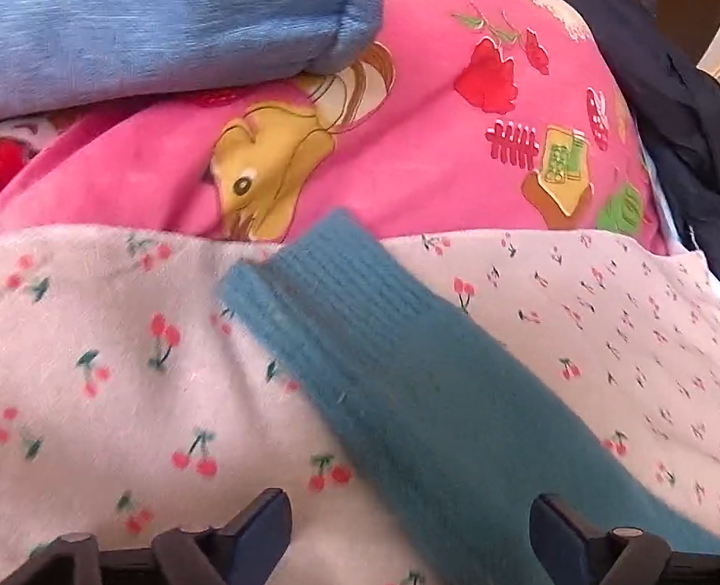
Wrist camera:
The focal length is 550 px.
Operator: If you measured from the camera, would the spot at (x=513, y=24) or the spot at (x=378, y=439) be closer?
Robot: The spot at (x=378, y=439)
Operator: I need the depth offset of the spot at (x=514, y=183) relative to the spot at (x=188, y=480), please.
Robot: Around 16.6 centimetres
Operator: Estimate the distance between the camera and the spot at (x=65, y=420).
Robot: Around 11.5 centimetres
Operator: From the camera, how far is the spot at (x=123, y=372)?
Robot: Around 13.3 centimetres
Operator: How far back from the lens is the spot at (x=213, y=26)?
Robot: Around 13.5 centimetres
